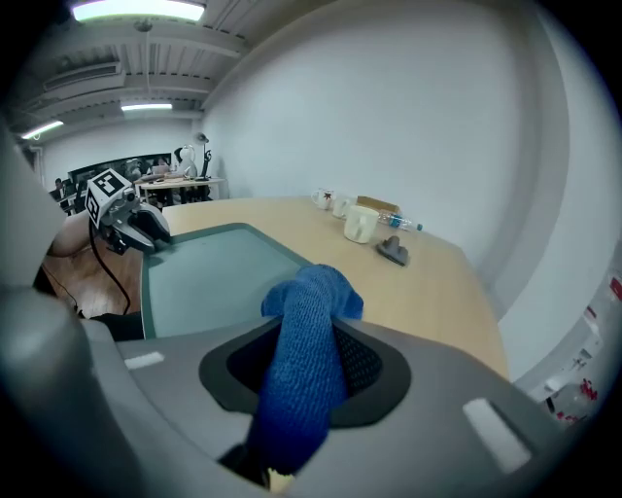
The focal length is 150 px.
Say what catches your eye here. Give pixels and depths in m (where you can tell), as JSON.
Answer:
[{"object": "cloth", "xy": [309, 336]}, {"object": "tray", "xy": [204, 272], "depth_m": 0.198}]

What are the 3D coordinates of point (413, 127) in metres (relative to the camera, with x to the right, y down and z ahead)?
(0.571, -0.638, 0.571)

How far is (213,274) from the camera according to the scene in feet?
0.654

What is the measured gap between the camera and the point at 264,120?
4.477 ft

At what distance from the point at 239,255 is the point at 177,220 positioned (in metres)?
0.304

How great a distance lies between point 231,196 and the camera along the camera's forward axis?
7.211 ft

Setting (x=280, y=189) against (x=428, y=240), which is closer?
(x=428, y=240)

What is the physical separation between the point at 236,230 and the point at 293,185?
1128 mm

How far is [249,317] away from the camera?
0.490ft

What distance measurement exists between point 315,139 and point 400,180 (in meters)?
0.742

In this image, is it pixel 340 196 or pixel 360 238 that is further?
pixel 340 196

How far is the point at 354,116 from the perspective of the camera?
2.514 feet

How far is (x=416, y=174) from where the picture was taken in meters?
0.653

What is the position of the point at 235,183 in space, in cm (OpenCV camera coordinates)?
(-112.7, -95.0, 203.5)

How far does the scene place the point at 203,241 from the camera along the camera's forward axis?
273mm

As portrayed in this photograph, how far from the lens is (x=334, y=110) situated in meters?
0.836

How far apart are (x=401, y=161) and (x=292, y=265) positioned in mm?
864

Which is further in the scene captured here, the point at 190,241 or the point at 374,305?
the point at 190,241
